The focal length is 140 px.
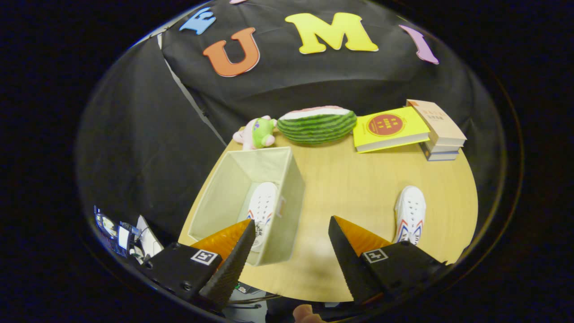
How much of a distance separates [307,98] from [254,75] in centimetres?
30.2

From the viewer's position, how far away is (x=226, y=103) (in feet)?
2.35

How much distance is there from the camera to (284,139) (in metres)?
0.61

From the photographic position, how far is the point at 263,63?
501 millimetres

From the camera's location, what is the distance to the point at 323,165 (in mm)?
464

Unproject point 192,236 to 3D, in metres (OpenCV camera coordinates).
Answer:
(-0.216, 0.184, 0.218)

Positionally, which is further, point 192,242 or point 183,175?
point 183,175

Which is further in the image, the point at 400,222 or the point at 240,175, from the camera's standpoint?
the point at 240,175

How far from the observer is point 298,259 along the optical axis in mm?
274

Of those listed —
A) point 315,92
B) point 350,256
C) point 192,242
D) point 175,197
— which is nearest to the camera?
point 350,256

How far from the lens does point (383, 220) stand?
282 millimetres

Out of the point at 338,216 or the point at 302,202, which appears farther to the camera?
the point at 302,202

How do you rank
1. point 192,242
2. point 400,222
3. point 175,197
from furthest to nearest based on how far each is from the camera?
point 175,197 > point 192,242 > point 400,222

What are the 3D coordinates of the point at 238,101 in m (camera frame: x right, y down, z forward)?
(-0.290, -0.391, 0.696)

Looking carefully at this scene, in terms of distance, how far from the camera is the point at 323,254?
0.27 m

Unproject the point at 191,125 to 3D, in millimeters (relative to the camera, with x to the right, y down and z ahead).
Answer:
(-646, -281, 743)

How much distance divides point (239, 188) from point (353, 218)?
1.073 feet

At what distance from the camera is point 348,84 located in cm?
52.7

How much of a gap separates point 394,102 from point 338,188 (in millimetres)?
604

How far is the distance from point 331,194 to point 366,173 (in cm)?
13.4

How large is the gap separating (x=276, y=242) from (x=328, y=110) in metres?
0.45

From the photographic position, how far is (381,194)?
1.104 ft

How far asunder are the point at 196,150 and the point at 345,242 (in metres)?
1.00
